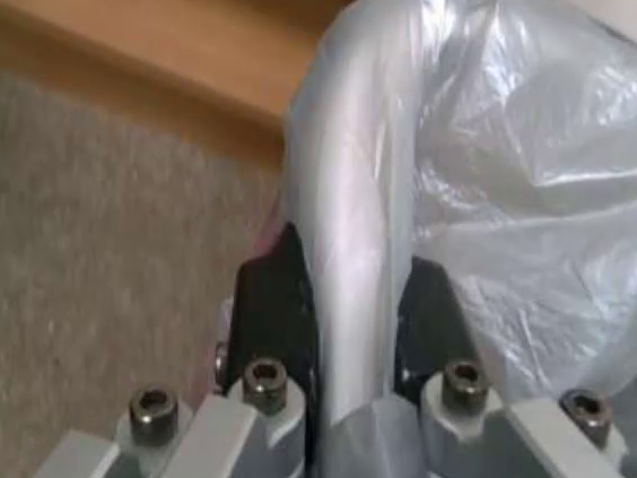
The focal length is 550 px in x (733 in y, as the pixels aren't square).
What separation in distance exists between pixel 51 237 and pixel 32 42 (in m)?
0.11

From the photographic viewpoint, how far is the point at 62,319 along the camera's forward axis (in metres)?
0.37

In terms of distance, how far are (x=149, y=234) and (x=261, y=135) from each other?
0.11 meters

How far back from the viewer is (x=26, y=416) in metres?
0.34

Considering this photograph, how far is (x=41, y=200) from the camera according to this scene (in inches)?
15.70

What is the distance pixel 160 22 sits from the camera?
421 mm

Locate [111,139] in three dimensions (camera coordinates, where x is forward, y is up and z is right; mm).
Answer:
(441, 61, -169)

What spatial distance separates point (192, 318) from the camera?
0.41m

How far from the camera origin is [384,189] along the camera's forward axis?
11.4cm

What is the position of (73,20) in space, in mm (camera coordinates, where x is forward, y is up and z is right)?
(389, 118, -177)

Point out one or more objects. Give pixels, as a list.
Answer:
- garbage bag [356, 213]

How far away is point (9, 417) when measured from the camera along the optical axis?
0.34m

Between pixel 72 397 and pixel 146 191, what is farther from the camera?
pixel 146 191

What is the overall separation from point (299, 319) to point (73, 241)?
1.122 feet

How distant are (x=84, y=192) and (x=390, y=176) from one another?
358 millimetres

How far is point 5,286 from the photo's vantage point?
36.6cm
